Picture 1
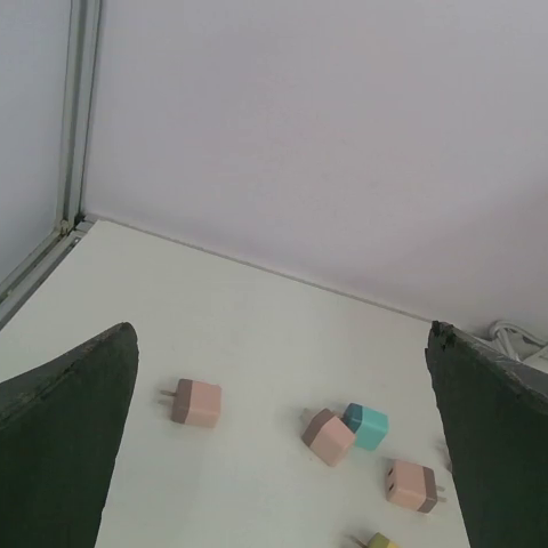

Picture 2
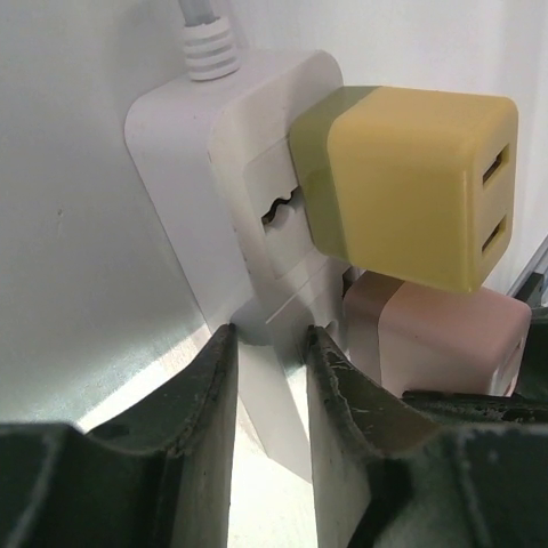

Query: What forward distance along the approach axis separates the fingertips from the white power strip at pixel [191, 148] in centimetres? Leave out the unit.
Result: 0.5
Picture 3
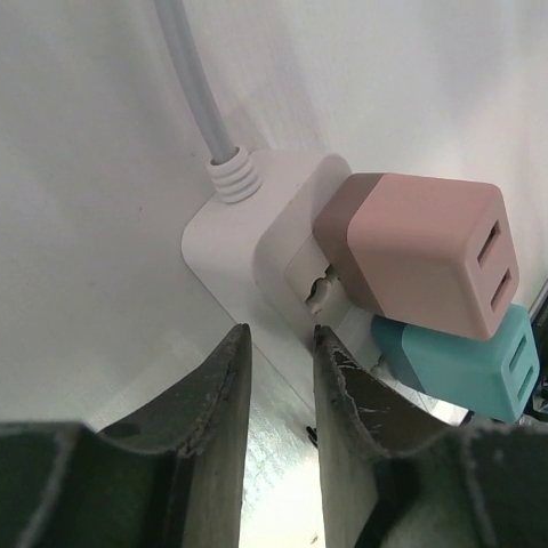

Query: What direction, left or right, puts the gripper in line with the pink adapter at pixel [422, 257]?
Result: right
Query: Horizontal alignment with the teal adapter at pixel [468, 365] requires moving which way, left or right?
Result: right
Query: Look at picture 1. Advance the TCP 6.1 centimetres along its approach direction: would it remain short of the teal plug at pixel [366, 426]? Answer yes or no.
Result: yes
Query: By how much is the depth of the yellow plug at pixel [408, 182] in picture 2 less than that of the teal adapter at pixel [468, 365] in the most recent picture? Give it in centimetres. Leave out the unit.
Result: 4.5
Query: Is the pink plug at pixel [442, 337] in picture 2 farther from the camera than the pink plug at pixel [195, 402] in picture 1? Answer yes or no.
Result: no
